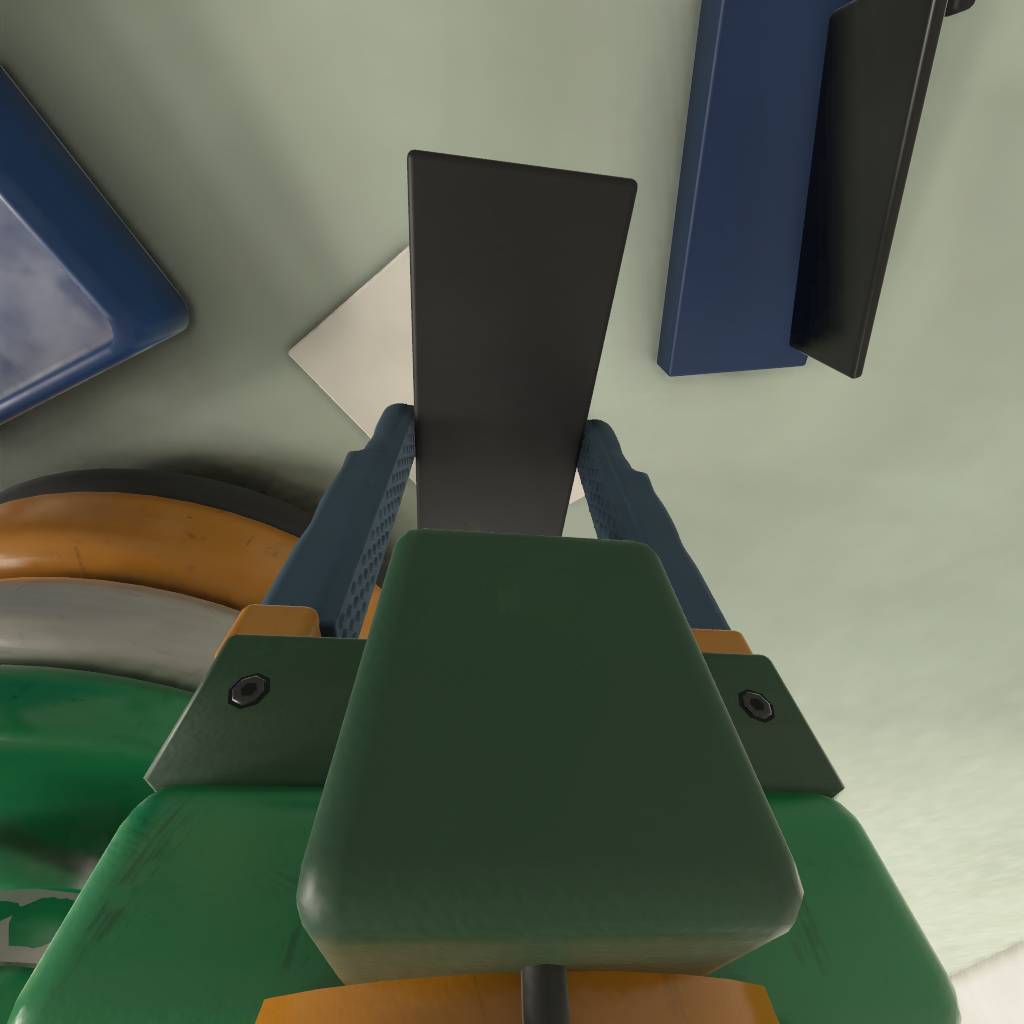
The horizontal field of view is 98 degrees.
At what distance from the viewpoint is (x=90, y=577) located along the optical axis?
26.3 cm

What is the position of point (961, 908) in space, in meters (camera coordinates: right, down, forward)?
(1.322, 1.166, 1.291)

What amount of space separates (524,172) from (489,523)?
0.113m

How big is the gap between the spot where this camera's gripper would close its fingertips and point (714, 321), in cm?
18.6

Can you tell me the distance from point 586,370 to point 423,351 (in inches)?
2.05

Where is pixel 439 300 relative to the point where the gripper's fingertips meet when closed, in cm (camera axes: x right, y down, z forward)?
(-1.6, -3.2, -3.8)

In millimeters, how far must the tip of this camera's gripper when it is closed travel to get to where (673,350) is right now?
172

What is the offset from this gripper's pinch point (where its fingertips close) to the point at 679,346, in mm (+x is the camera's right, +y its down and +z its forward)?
(111, -74, 111)

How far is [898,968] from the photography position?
40 millimetres

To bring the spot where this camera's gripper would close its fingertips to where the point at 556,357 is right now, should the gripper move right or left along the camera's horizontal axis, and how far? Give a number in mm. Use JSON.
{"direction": "right", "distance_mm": 19}

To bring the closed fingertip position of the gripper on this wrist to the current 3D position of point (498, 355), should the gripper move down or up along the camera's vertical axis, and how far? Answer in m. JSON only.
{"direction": "up", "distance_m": 0.019}

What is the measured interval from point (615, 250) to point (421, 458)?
0.089m

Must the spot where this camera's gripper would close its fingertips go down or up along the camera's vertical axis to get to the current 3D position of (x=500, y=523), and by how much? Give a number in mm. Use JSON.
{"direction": "down", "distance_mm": 35}

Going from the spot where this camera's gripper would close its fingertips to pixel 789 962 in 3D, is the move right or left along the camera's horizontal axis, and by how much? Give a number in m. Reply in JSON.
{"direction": "right", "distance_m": 0.030}

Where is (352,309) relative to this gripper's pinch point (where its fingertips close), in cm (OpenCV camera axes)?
(-9.6, -9.9, 11.3)

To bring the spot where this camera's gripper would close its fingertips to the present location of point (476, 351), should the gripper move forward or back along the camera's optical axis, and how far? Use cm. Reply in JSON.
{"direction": "back", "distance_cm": 2.9}

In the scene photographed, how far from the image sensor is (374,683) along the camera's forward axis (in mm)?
35

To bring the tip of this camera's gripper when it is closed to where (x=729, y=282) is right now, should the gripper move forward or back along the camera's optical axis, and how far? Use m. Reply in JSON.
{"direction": "forward", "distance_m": 0.090}

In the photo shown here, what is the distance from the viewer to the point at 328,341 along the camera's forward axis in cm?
29.0

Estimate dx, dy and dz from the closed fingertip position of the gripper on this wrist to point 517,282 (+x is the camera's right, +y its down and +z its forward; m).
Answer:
(0.007, -0.036, -0.040)
